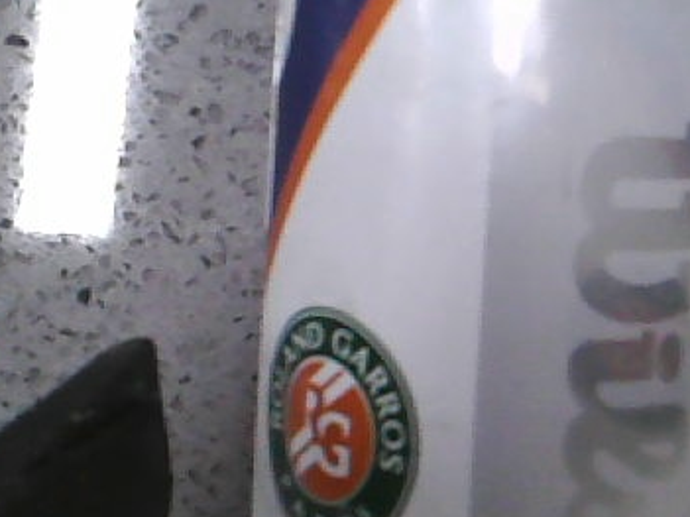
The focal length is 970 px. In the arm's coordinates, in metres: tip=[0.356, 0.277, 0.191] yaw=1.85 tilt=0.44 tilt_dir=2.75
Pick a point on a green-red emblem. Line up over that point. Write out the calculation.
Green-red emblem: pixel (343, 431)
Spot straight below the gripper: (496, 398)
Error right in the image ≈ -0.020 m
Error up in the image ≈ 0.002 m
Image right, in the arm's axes = (cos(yaw), sin(yaw)) = (cos(1.85), sin(1.85)) = (-0.276, 0.961)
Image up, in the arm's axes = (-sin(yaw), cos(yaw)) = (-0.961, -0.276)
Move = error right × image right + error up × image up = -0.020 × (-0.276, 0.961) + 0.002 × (-0.961, -0.276) = (0.004, -0.020) m
Target = tip + move = (0.356, 0.277) + (0.004, -0.020) = (0.360, 0.257) m
Length of the move = √(0.004² + (-0.020)²) = 0.02040 m
Already lined up (within 0.02 m)? 0.02040 ≥ 0.02, so no
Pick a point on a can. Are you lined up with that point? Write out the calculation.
Can: pixel (516, 75)
Spot straight below the gripper: (496, 398)
Error right in the image ≈ -0.003 m
Error up in the image ≈ 0.037 m
Image right, in the arm's axes = (cos(yaw), sin(yaw)) = (cos(1.85), sin(1.85)) = (-0.276, 0.961)
Image up, in the arm's axes = (-sin(yaw), cos(yaw)) = (-0.961, -0.276)
Move = error right × image right + error up × image up = -0.003 × (-0.276, 0.961) + 0.037 × (-0.961, -0.276) = (-0.035, -0.013) m
Target = tip + move = (0.356, 0.277) + (-0.035, -0.013) = (0.321, 0.264) m
Length of the move = √((-0.035)² + (-0.013)²) = 0.037 m
Lined up (within 0.02 m)? 0.037 ≥ 0.02, so no
